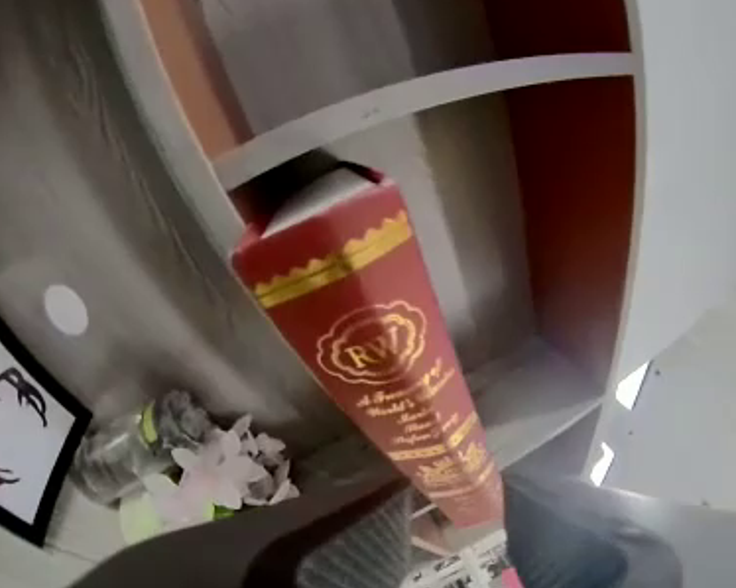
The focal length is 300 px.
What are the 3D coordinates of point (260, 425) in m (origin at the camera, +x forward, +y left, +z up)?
(0.334, 0.133, -0.153)

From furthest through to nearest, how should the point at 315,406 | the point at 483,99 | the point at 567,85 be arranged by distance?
the point at 315,406 → the point at 483,99 → the point at 567,85

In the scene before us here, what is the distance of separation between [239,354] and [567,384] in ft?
1.18

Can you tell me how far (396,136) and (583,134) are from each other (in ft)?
0.46

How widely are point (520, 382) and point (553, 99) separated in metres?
0.29

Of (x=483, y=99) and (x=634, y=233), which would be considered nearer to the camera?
(x=634, y=233)

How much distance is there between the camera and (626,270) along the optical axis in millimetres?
176

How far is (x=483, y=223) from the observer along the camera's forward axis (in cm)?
27.4

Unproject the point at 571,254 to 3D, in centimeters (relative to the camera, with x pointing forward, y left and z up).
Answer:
(23.3, -18.4, 4.2)

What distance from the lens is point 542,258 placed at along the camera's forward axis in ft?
0.91

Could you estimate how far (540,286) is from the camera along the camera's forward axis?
0.30 m

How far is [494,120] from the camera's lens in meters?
0.23

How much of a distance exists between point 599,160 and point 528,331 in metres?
0.24

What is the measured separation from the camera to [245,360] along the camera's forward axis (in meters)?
0.29

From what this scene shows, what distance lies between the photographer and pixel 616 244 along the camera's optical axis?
178mm

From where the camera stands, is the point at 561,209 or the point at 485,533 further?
the point at 485,533

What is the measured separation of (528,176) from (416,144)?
0.360 ft

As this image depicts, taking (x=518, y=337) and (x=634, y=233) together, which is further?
(x=518, y=337)

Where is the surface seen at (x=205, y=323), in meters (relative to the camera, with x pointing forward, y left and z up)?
(0.268, 0.151, -0.024)

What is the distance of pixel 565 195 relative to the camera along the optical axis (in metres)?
0.21

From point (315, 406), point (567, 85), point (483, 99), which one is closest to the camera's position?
point (567, 85)

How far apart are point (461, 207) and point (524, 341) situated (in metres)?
0.21

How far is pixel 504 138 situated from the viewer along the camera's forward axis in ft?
0.79
